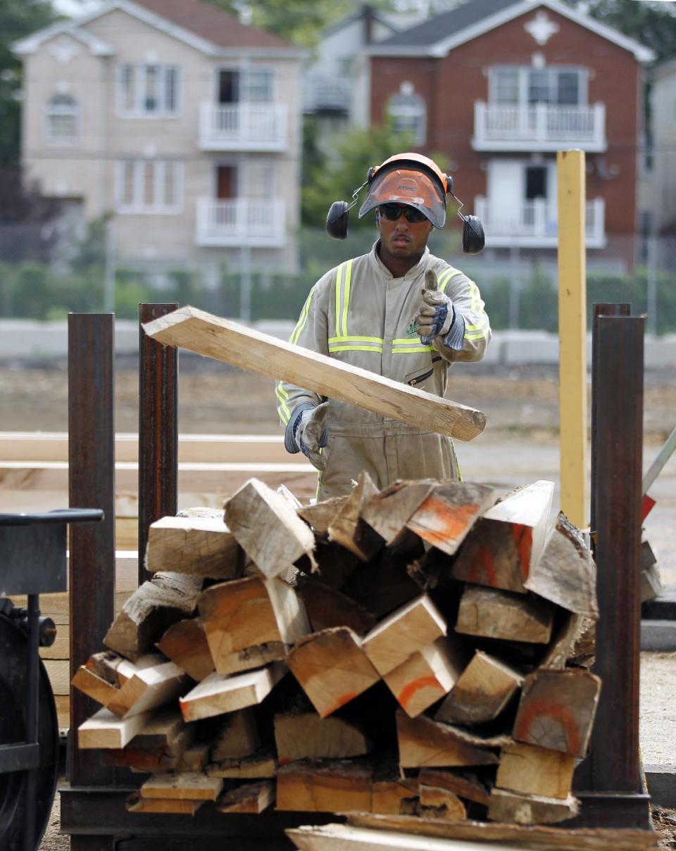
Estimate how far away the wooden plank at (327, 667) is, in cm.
595.3
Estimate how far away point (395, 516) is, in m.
5.918
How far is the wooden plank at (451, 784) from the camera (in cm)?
594.5
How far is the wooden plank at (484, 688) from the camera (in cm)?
589.8
